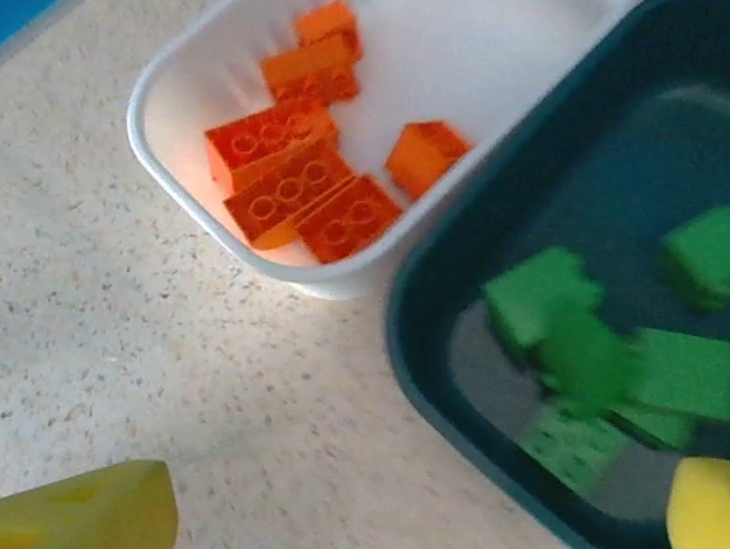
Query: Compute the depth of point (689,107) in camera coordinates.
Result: ~32.4 centimeters
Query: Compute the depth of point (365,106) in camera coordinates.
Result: ~36.7 centimeters
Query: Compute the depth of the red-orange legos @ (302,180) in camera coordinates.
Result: ~33.7 centimeters
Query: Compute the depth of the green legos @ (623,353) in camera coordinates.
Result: ~24.2 centimeters
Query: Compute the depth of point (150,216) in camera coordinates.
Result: ~36.9 centimeters
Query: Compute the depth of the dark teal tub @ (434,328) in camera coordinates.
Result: ~29.5 centimeters
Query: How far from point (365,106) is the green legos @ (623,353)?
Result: ~20.4 centimeters
